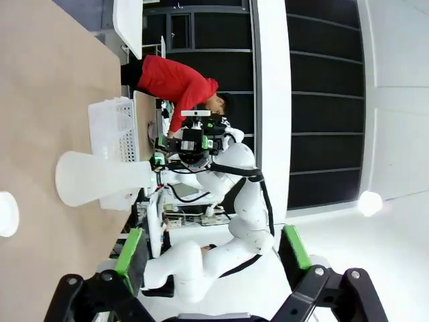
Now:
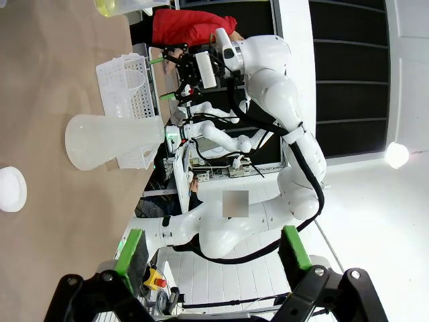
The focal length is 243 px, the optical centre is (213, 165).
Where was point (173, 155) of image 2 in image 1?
[147, 199]
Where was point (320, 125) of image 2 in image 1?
[294, 176]
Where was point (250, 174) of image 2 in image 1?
[222, 223]
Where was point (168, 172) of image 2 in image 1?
[141, 216]
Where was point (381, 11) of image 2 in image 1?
[359, 63]
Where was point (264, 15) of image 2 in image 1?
[246, 66]
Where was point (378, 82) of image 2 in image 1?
[353, 132]
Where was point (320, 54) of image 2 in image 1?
[297, 106]
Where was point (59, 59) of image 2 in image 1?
[57, 93]
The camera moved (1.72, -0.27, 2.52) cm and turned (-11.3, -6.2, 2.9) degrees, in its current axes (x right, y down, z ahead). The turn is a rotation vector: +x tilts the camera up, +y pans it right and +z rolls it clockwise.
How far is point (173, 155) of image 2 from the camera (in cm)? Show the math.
Same point in image 1: (147, 199)
Lens distortion: small
With the camera's turn undone = (147, 199) rotated by (11.3, 6.2, -2.9) degrees = (176, 153)
Parallax in x = 176 - 173 = 3 px, too small to triangulate
Estimated depth ≈ 193.3 cm
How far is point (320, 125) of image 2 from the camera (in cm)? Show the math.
Same point in image 1: (294, 176)
Lens distortion: too large to triangulate
Estimated depth ≈ 470.1 cm
